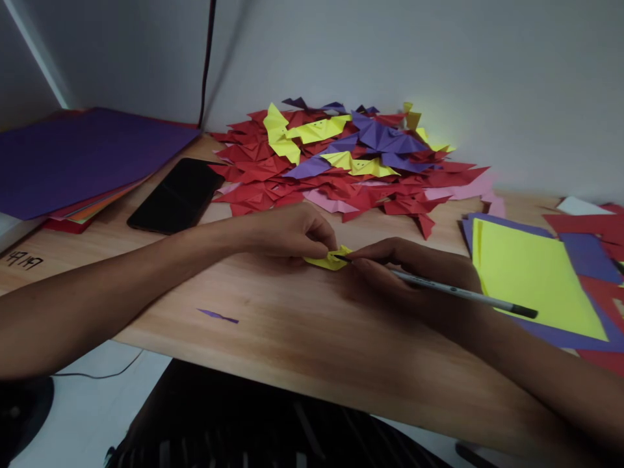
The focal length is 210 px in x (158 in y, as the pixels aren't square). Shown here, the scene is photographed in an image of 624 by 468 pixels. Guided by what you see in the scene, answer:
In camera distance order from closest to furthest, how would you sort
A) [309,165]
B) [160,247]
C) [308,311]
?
[160,247]
[308,311]
[309,165]

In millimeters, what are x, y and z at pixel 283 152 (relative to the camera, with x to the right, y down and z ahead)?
(-38, -142, 270)

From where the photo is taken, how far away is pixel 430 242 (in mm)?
300

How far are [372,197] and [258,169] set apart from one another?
16.0cm

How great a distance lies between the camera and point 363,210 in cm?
29.5

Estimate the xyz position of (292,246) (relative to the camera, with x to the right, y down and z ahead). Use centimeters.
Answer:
(-1.8, 1.5, 17.5)

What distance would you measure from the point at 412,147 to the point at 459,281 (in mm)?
218

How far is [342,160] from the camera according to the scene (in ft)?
0.940

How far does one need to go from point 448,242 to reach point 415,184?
0.111m

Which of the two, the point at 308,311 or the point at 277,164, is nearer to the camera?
the point at 308,311

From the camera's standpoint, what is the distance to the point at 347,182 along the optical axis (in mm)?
300

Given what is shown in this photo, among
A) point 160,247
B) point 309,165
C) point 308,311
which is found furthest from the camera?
point 309,165

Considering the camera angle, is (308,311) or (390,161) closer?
(308,311)

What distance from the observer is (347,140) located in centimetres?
27.2

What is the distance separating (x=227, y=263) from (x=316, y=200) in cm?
16.4

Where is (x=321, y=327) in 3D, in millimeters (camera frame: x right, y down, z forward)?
(7, 118, 203)

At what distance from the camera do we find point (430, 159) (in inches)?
12.89

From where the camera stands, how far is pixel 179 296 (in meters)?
0.180

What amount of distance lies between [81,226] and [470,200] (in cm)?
52.6

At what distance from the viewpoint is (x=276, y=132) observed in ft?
0.876

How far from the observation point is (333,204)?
0.292 meters

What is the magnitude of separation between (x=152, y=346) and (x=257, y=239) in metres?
0.157
